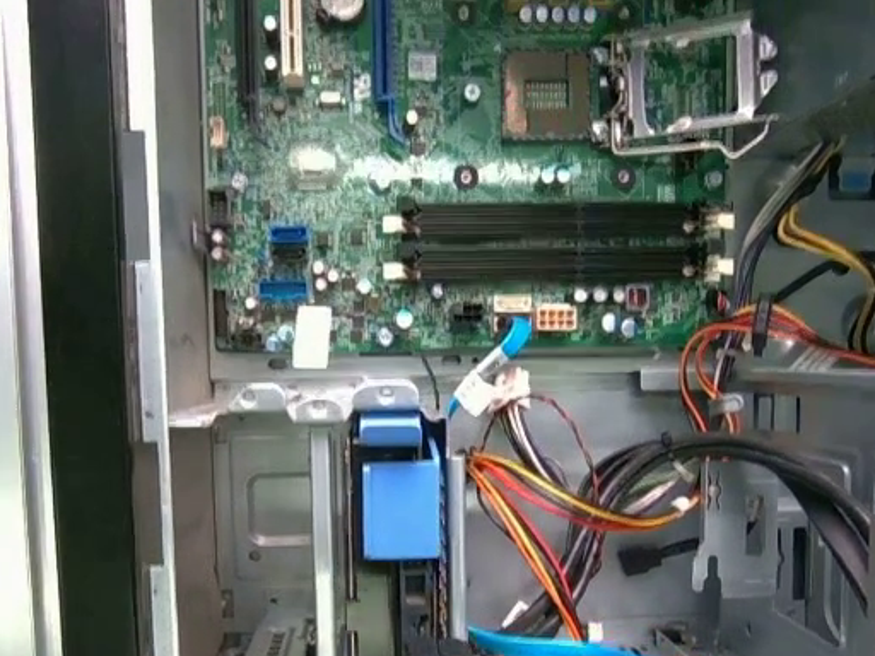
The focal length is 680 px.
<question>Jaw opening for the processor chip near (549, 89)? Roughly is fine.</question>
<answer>Something like 40 millimetres.</answer>
